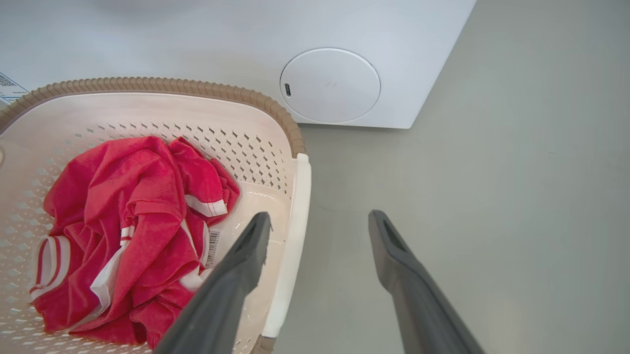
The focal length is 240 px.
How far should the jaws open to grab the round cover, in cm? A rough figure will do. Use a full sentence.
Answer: The breadth of the round cover is about 12 centimetres.
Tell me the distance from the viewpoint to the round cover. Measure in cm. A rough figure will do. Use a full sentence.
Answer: The estimated depth of the round cover from the camera is 28 centimetres.
